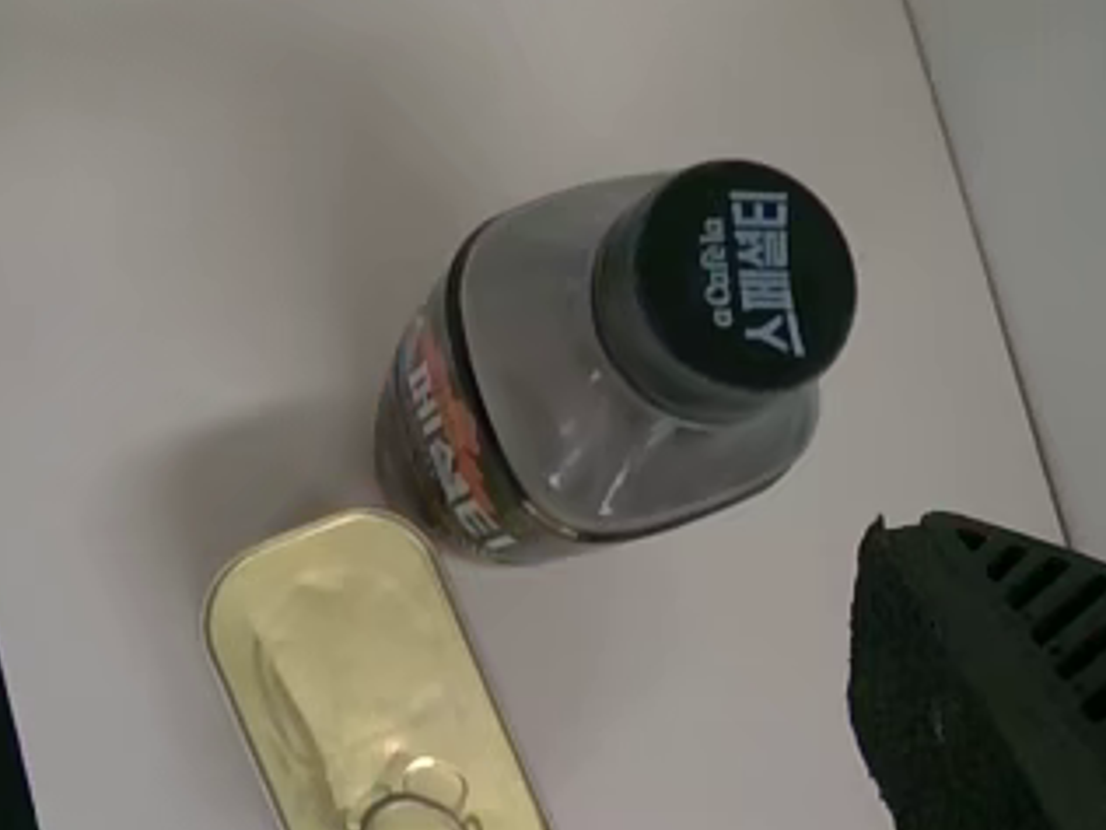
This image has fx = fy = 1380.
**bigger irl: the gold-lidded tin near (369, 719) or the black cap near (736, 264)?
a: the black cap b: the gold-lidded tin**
b

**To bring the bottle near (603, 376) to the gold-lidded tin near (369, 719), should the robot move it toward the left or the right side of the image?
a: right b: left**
b

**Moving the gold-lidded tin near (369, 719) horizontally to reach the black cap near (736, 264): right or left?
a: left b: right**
b

